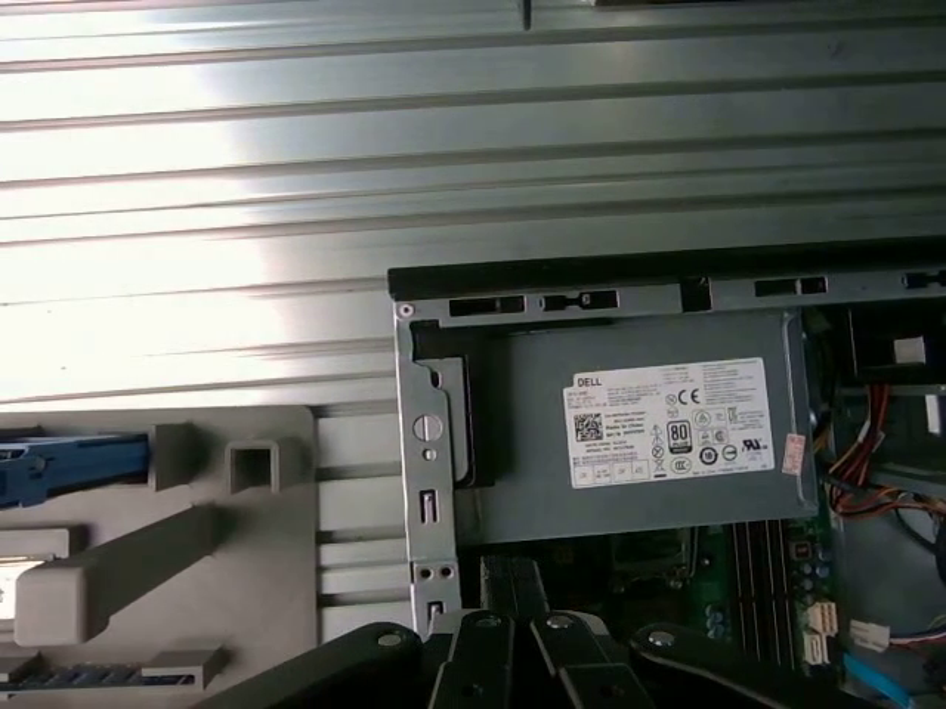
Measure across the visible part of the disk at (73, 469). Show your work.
True size: about 2.4 cm
Endpoints: (71, 436), (75, 489)
Size in pixels = sqrt((75 - 71)^2 + (489 - 436)^2) = 53 px
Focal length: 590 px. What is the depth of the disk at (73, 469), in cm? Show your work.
Depth = focal length * true size / size in pixels = 590 * 2.4 / 53 = 26.7 cm
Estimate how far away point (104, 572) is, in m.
0.237
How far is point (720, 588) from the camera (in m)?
0.353
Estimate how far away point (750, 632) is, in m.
0.350
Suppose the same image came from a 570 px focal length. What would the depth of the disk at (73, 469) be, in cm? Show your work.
Depth = focal length * true size / size in pixels = 570 * 2.4 / 53 = 25.8 cm
